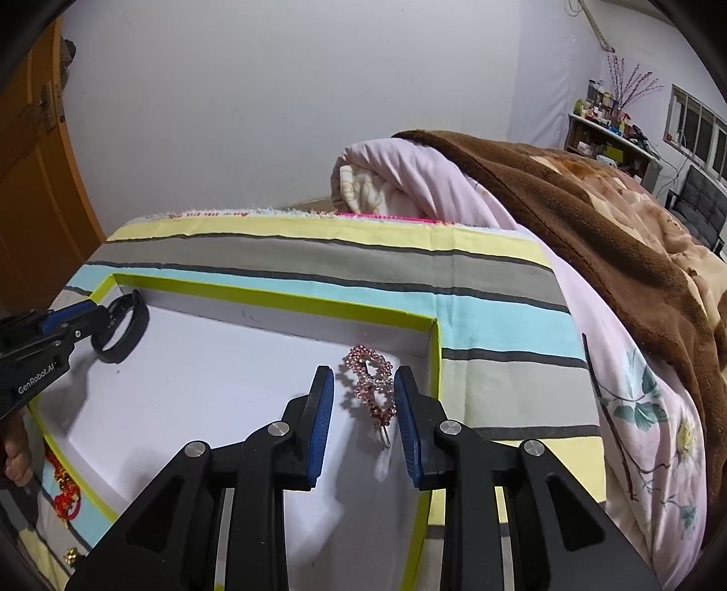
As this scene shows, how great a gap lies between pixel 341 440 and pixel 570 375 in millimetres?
151

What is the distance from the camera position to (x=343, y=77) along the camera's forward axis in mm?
844

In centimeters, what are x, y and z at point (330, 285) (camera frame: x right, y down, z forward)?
(-2.2, -1.5, 20.5)

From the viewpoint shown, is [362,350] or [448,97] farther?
[448,97]

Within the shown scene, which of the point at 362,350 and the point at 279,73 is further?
the point at 279,73

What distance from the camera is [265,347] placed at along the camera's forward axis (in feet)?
0.55

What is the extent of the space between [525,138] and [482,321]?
71.10 inches

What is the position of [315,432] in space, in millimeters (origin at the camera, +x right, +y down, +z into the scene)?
(-14, 40, 80)

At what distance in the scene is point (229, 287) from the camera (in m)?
0.16

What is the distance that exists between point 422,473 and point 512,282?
0.601 ft

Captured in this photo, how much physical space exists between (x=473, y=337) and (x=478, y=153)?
1.372 feet

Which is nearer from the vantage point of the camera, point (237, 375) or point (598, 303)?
point (237, 375)

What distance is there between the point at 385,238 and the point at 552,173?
427 mm

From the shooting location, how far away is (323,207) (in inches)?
47.81

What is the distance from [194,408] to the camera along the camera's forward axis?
0.14 metres

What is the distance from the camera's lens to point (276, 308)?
16.2cm

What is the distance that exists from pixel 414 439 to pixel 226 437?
10.6cm

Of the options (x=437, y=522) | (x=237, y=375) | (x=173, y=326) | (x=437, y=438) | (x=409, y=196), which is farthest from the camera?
(x=409, y=196)

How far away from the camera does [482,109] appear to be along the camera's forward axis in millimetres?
1103

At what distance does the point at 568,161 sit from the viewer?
52.4cm

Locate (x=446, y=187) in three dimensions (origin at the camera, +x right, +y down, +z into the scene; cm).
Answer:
(12.5, -17.2, 36.7)

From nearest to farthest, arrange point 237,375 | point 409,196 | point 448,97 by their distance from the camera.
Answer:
point 237,375
point 409,196
point 448,97

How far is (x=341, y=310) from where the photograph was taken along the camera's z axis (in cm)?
15.2
